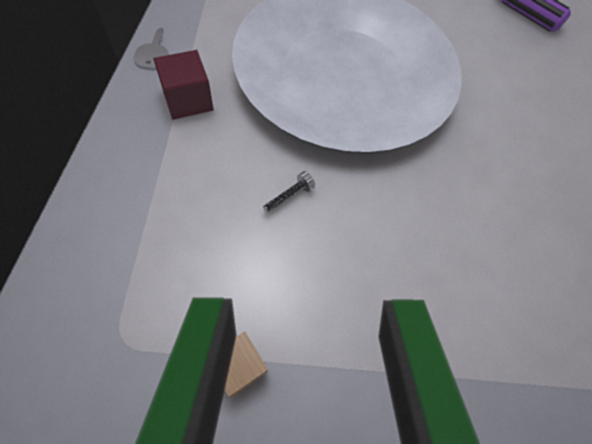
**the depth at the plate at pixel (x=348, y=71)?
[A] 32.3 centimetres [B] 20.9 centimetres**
[A] 32.3 centimetres

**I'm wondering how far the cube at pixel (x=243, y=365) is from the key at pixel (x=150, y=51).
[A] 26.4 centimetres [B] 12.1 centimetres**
[A] 26.4 centimetres

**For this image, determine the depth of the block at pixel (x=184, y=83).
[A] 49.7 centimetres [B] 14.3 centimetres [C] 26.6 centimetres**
[C] 26.6 centimetres

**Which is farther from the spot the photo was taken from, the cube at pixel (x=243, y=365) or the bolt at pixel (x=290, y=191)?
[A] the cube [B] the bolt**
[B] the bolt

